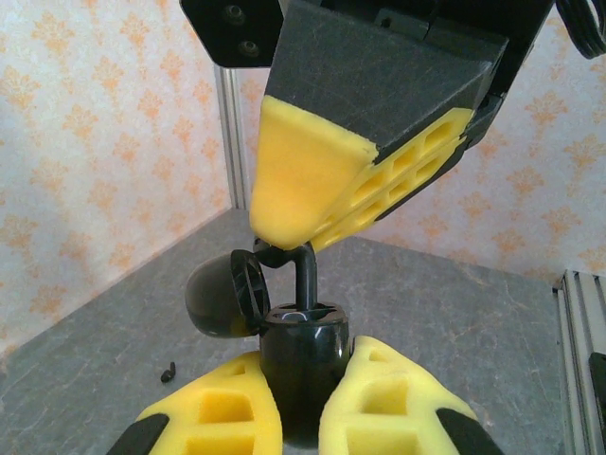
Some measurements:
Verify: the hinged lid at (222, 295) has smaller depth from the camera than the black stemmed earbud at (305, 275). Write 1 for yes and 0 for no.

1

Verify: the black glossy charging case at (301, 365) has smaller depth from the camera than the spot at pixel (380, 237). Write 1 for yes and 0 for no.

1

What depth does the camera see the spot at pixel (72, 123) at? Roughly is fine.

Approx. 57 cm

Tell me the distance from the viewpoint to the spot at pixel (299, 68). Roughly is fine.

Approx. 9 cm

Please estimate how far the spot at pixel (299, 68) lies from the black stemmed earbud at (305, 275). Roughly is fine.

Approx. 5 cm

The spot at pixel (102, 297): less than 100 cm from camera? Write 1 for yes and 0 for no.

1

